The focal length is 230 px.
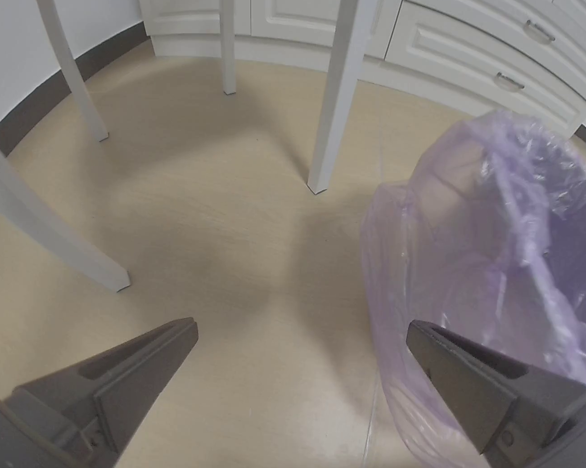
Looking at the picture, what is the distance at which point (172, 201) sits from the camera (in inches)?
13.94

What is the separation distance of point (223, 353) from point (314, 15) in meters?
0.77

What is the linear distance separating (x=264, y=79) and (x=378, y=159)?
40.2 cm

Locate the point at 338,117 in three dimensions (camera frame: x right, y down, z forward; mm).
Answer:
(54, -139, 254)

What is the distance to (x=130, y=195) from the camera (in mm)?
353

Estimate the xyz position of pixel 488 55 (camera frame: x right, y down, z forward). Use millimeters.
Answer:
(550, -486, 407)

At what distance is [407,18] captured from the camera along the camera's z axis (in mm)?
410

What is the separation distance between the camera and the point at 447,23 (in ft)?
1.26

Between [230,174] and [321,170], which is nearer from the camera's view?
[321,170]

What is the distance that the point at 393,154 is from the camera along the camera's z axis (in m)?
0.45

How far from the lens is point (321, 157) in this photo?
314mm

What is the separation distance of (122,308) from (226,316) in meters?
0.14

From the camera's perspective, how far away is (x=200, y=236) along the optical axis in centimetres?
32.9

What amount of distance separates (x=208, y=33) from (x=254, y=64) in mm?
186

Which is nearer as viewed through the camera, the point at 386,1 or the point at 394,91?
the point at 386,1

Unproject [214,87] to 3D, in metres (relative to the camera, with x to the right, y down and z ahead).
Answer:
(-0.213, -0.385, 0.533)

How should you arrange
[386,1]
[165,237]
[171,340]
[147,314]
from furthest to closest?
[386,1], [165,237], [147,314], [171,340]

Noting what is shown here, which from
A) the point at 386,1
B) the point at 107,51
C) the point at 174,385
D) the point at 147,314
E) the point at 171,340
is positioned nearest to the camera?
the point at 171,340

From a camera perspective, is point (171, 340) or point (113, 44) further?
point (113, 44)

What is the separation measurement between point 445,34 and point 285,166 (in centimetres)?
58.2

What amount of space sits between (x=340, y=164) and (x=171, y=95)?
0.48m

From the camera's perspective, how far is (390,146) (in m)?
0.46

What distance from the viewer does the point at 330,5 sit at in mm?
431
